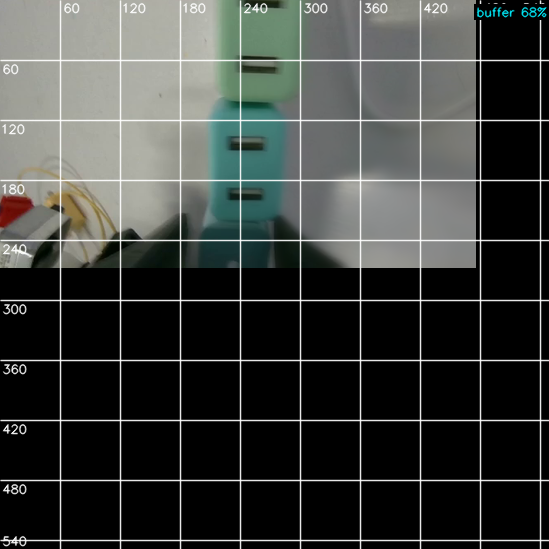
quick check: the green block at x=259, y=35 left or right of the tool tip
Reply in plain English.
I'd say right.
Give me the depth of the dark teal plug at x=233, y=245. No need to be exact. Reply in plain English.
Looks like 12 centimetres.
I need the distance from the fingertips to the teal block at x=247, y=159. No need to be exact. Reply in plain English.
Estimated at 5 centimetres.
